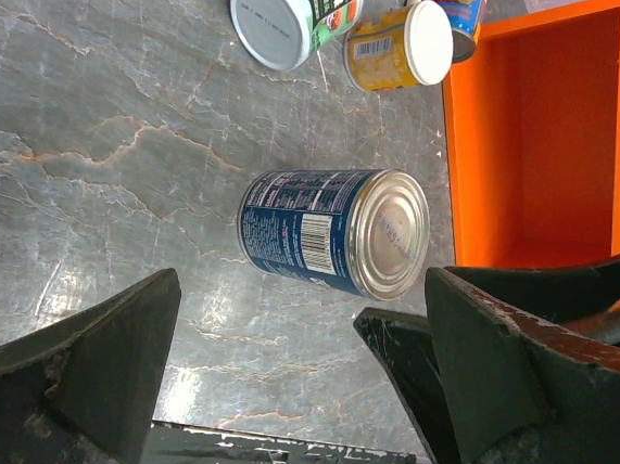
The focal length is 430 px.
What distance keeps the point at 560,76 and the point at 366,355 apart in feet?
1.647

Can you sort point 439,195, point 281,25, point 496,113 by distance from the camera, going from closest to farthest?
point 281,25
point 439,195
point 496,113

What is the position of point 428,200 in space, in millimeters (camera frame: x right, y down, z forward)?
(142, -39, 511)

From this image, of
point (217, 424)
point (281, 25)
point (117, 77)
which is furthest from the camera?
point (217, 424)

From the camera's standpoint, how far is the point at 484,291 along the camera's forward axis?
0.259 m

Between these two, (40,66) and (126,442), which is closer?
(126,442)

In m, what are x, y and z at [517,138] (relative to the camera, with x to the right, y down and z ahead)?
(0.329, -0.149, 0.667)

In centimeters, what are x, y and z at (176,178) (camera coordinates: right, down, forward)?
(-8.8, -3.5, 27.7)

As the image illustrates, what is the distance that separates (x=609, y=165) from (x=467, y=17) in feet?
1.179

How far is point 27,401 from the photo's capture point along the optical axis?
70 mm

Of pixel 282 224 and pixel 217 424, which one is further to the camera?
pixel 217 424

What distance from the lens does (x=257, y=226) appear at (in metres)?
0.299

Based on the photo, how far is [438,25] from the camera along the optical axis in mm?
351

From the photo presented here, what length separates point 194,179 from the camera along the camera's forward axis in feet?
0.939

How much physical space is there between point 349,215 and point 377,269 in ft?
0.134

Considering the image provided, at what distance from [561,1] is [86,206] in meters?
0.780

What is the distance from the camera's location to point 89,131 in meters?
0.236

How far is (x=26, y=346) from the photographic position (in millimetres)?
85

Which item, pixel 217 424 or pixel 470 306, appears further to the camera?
pixel 217 424

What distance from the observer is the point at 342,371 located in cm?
42.4

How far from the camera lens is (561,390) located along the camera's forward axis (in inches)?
2.71

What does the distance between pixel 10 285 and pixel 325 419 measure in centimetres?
30.0

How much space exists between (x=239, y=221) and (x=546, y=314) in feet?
0.681
